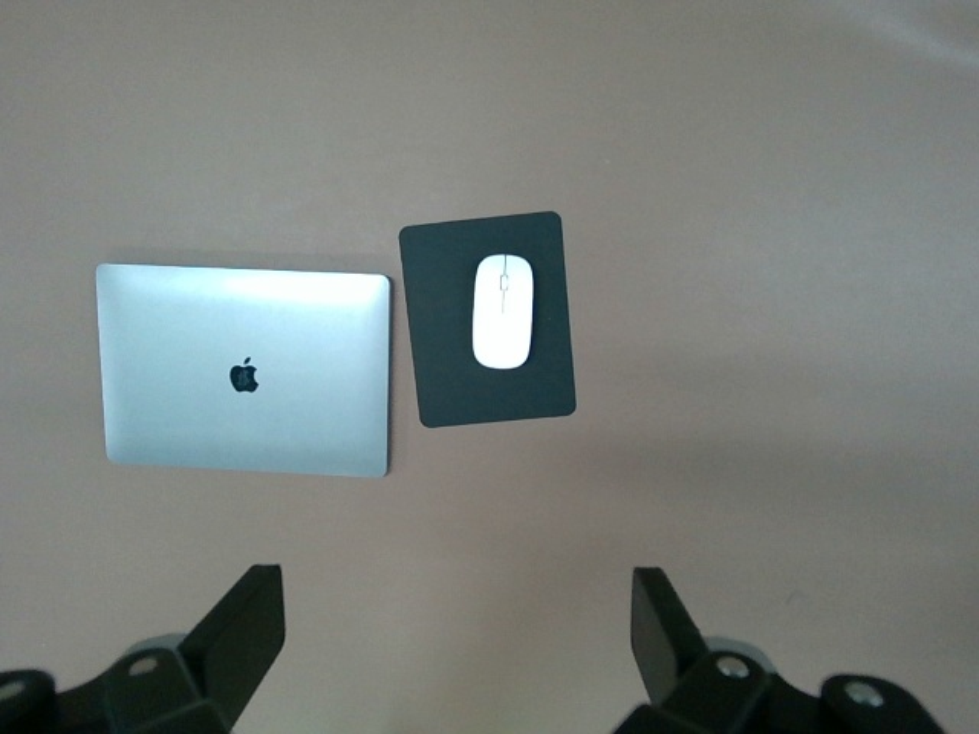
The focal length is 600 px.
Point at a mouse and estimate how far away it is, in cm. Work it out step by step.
Pixel: (505, 276)
Edges: (503, 254), (503, 369)
Apparent size = 369 - 254 = 115 px
Physical size ≈ 11.4 cm
Distance = focal length * physical size / apparent size = 600 * 11.4 / 115 = 59.5 cm
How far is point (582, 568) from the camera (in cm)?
64.5
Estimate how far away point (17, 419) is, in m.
0.64
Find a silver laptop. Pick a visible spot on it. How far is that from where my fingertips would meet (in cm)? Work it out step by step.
Where the fingertips would meet: at (457, 597), depth ≈ 16.4 cm
Silver laptop: at (256, 370), depth ≈ 61.3 cm
Ahead = object depth - fingertip depth = 61.3 - 16.4 = 44.9 cm
Right of the fingertips ≈ -23.7 cm
Down from the fingertips ≈ -6.5 cm
Straight-line distance = sqrt(ahead^2 + right^2 + down^2) = sqrt(44.9^2 + (-23.7)^2 + (-6.5)^2) = 51.2 cm
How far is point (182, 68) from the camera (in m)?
0.58
